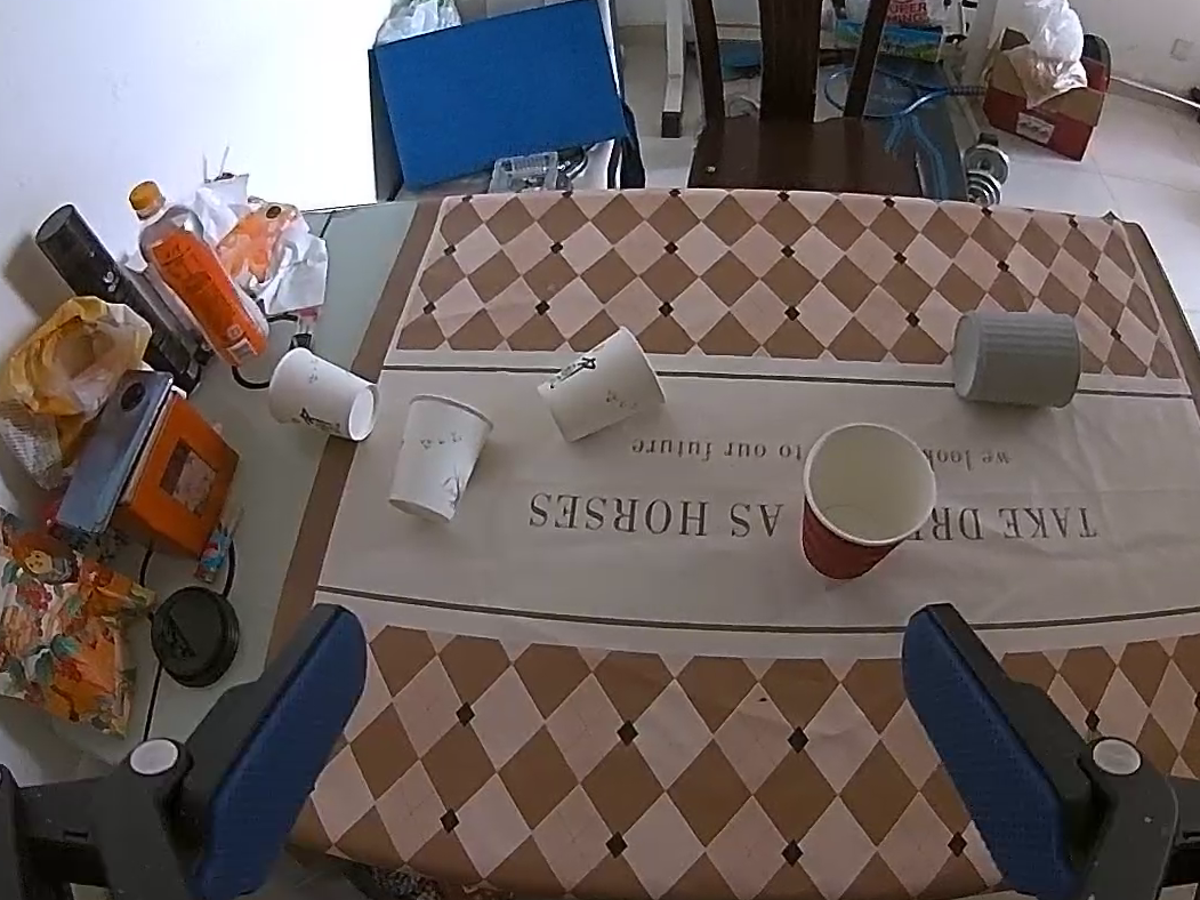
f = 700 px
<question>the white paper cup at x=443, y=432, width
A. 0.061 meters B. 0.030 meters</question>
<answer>A</answer>
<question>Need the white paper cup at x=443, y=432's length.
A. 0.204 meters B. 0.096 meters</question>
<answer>B</answer>
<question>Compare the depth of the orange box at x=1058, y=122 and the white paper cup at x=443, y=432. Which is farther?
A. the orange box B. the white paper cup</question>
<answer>A</answer>
